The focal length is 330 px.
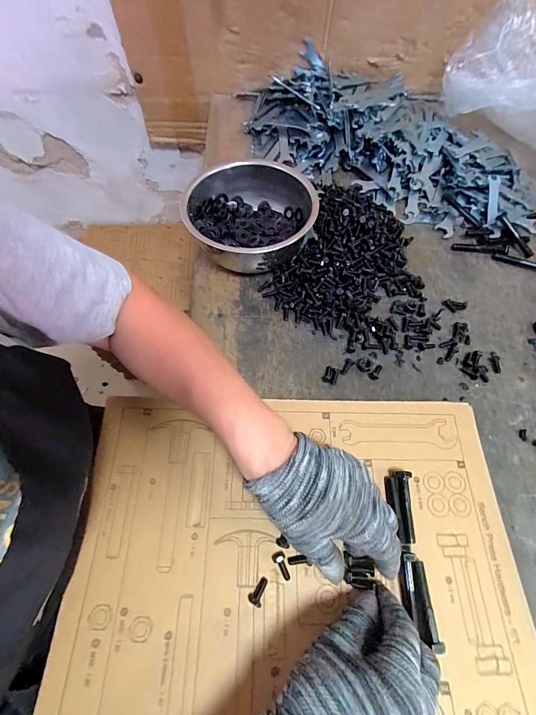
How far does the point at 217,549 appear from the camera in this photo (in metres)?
0.29

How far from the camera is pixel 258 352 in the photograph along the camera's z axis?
40.6 cm

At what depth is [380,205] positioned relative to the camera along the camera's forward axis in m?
0.52

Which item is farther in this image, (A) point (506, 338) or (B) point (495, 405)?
(A) point (506, 338)

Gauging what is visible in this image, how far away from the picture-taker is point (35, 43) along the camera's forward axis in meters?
0.59

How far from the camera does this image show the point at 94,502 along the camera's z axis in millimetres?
305

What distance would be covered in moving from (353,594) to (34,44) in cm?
94.7

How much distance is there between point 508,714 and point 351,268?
1.453 ft

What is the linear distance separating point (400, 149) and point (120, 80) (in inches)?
21.21

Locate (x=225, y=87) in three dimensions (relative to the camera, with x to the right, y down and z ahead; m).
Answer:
(-0.082, -0.521, 0.644)

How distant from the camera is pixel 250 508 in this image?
0.31 metres

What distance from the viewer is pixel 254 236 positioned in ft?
1.51

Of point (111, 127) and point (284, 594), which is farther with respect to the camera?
point (111, 127)

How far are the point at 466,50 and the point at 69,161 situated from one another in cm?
85.1

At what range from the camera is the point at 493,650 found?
26.5 cm

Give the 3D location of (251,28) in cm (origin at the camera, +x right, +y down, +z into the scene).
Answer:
(-2.8, -54.3, 55.2)

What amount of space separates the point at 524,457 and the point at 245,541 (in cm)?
30.6

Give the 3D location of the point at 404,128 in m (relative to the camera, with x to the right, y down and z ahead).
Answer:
(0.233, -0.390, 0.569)

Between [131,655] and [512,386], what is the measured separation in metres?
0.46

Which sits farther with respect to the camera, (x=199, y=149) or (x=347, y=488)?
(x=199, y=149)

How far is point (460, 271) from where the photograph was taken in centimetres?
48.5

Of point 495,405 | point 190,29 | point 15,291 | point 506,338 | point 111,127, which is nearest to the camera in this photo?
point 15,291

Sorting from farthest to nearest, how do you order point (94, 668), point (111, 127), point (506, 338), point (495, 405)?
point (111, 127) > point (506, 338) > point (495, 405) > point (94, 668)
